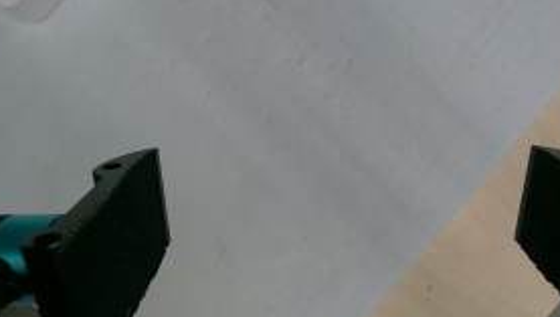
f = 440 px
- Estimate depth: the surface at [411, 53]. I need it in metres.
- 0.28 metres
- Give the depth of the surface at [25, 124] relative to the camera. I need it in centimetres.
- 27 centimetres
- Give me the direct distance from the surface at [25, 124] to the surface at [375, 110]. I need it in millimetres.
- 213 millimetres
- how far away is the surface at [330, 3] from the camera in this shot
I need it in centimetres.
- 28 centimetres
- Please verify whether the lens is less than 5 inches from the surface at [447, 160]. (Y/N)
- N
